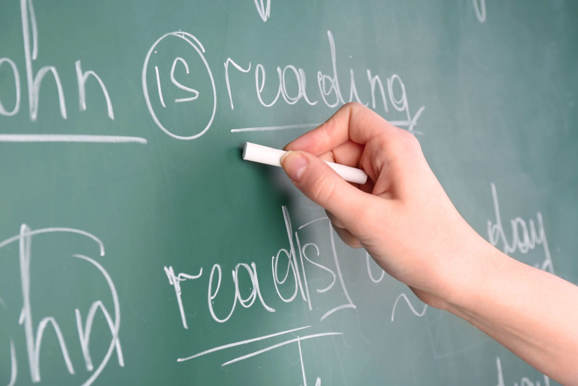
The picture puts the white chalk stick at a depth of 15.8 in.
From the look of it, the spot at x=440, y=204 is 16.0 in from the camera.
The real-world distance between the spot at x=107, y=92 and the white chalk stick near x=276, y=157 is approximately 4.2 in.
In this image, the depth of the spot at x=402, y=139 is roughly 16.8 in.
Measured point to point, the spot at x=23, y=61 and the spot at x=440, y=204 are 10.1 in apart.
From where the picture was taken, the spot at x=23, y=61 is about 14.0 in away.
